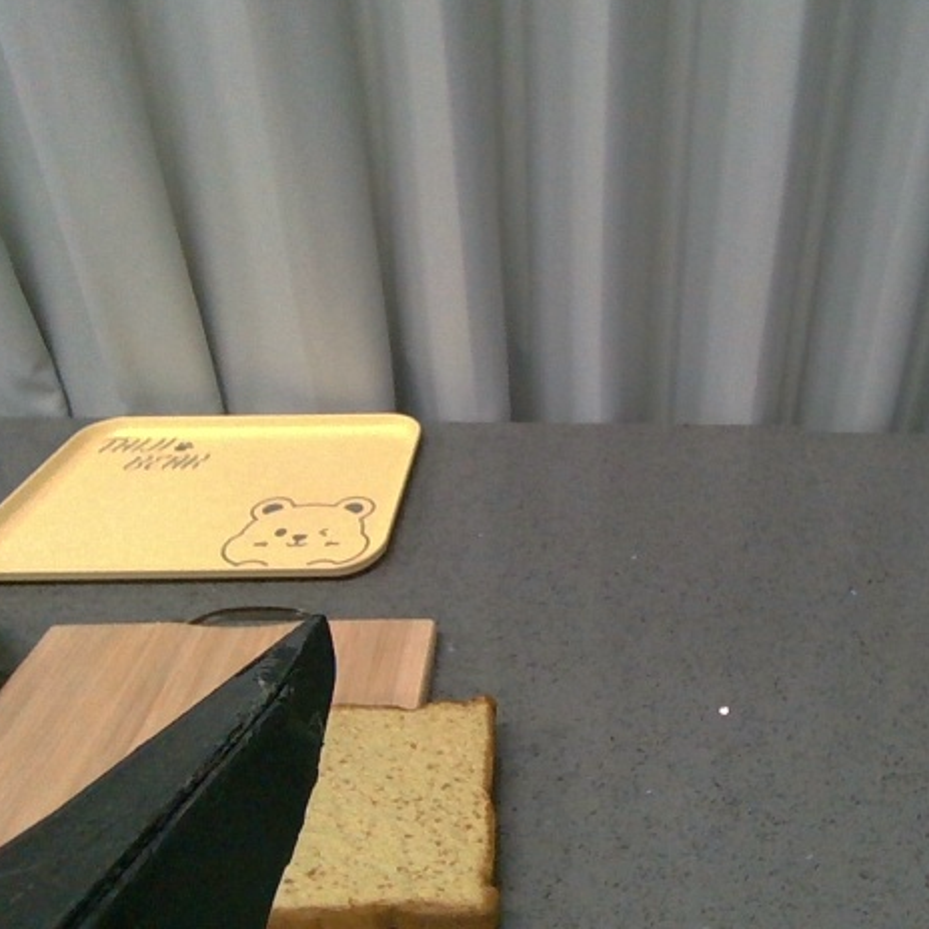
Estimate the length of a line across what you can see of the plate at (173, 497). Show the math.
Real size ~ 30.8 cm
Edge pixels: (6, 499), (400, 494)
Apparent size = sqrt((400 - 6)**2 + (499 - 494)**2) = 394 px
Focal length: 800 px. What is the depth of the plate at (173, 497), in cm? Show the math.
Depth = focal length * real size / apparent size = 800 * 30.8 / 394 = 62.5 cm
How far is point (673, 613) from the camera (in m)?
0.519
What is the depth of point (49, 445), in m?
0.719
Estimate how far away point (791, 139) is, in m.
0.628
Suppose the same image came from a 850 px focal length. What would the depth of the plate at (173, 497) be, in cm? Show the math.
Depth = focal length * real size / apparent size = 850 * 30.8 / 394 = 66.4 cm
